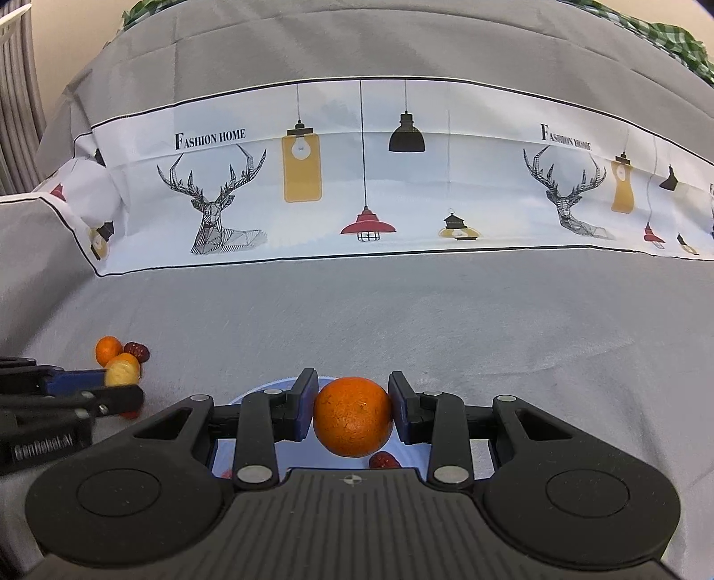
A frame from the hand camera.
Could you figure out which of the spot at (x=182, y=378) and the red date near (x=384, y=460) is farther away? the spot at (x=182, y=378)
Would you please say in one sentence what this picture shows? The picture shows a black gripper with a round orange fruit between its jaws, above a table covered with a grey cloth.
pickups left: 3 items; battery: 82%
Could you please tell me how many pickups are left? 3 items
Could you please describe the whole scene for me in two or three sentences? A black gripper is in the foreground with a round orange fruit between its jaws, in front of a pale blue plate on a grey tablecloth. Part of another gripper is at the left, near a few small orange and dark red items. Along the far side, the cloth has a white band printed with deer, hanging lamps and the words "Fashion Home".
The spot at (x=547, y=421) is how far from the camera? 7.6 centimetres
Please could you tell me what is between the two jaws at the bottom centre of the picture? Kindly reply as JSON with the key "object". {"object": "round orange fruit"}
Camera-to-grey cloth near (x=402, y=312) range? 37.2 centimetres
